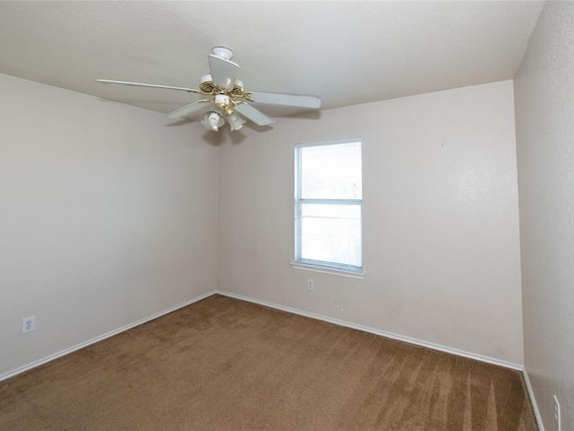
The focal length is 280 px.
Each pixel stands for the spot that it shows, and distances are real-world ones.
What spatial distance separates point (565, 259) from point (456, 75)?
5.46 ft

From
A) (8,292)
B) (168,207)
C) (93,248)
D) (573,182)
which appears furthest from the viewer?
(168,207)

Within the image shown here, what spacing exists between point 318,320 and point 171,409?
1816mm

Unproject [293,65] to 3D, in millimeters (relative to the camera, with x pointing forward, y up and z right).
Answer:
(2108, 1116, 46)

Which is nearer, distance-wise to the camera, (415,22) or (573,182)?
(573,182)

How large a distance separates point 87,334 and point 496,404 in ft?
11.3

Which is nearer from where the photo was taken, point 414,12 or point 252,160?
point 414,12

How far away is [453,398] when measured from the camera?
6.61ft

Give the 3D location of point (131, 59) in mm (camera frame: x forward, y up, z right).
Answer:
(1983, 1112, -1107)

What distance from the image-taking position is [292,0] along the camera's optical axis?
1.42 m

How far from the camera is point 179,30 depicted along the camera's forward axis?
1.66 m

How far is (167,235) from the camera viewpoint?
344 centimetres

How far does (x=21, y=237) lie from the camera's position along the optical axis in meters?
2.25

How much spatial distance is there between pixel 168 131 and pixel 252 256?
1900mm

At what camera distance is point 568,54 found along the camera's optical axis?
1.21m

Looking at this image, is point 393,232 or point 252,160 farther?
point 252,160

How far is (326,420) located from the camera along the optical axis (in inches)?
71.1

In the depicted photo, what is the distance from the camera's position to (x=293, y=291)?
3.50m

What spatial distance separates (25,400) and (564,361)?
322 cm

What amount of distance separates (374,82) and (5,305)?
3514 millimetres

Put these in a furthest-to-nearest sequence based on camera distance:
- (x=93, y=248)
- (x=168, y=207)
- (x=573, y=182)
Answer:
1. (x=168, y=207)
2. (x=93, y=248)
3. (x=573, y=182)

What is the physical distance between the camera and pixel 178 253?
11.8 ft

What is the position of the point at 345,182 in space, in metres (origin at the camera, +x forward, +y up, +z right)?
(3.21, 0.37, 0.65)
